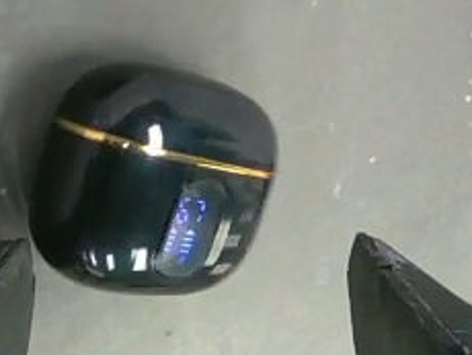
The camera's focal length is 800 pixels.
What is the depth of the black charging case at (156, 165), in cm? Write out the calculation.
True size ≈ 4.4 cm
Edge pixels: (115, 290), (188, 72)
Size in pixels = √((188 - 115)² + (290 - 72)²) = 230 px
Distance from the camera = focal length · true size / size in pixels = 800 · 4.4 / 230 = 15.3 cm
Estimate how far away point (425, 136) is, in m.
0.26
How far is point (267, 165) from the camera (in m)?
0.17
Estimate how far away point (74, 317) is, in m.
0.17
